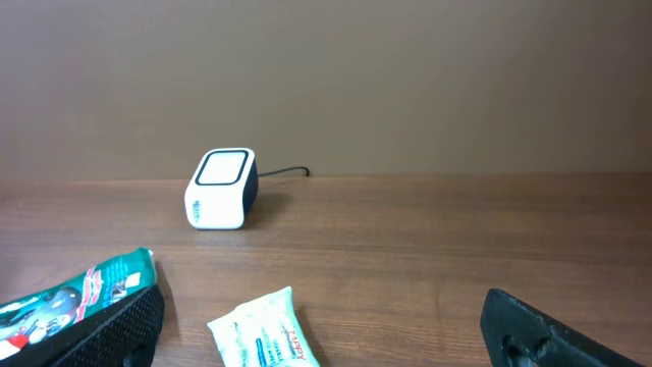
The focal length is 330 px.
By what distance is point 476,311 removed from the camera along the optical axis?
1.059ft

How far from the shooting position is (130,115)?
2.091 feet

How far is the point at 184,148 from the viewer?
0.657 m

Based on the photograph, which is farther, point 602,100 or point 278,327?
point 602,100

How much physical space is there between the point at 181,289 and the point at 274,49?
0.393m

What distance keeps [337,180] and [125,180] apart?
0.460m

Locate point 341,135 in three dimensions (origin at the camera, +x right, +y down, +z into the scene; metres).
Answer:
(0.034, -0.086, 0.605)

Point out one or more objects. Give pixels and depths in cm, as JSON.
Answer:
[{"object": "scanner", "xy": [219, 191], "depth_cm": 47.9}, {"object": "wipes pack", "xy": [263, 331], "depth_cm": 27.8}]

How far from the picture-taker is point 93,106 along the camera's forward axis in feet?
2.093

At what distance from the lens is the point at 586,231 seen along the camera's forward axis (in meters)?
0.426

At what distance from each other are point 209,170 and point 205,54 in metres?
0.211

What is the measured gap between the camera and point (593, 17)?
0.477 metres

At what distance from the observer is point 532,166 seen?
590mm

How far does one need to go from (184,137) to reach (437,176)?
489 mm

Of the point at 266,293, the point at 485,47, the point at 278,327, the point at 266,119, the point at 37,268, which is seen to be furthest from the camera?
the point at 266,119

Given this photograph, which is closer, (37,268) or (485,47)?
(37,268)

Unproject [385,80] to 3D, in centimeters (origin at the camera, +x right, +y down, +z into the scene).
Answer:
(10.4, -17.1, 55.1)

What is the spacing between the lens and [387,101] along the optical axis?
56.7 cm
